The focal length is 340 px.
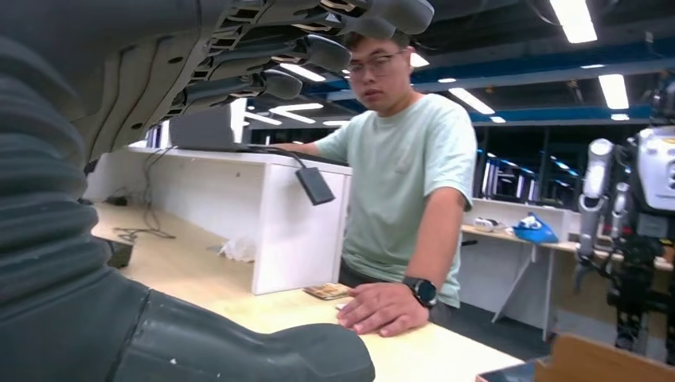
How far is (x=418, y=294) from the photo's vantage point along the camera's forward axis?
538 millimetres

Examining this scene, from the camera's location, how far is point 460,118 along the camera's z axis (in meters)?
0.737

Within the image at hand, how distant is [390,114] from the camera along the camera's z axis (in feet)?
2.797

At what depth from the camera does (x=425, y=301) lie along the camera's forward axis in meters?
0.536

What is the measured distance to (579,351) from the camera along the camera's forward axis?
0.204 m
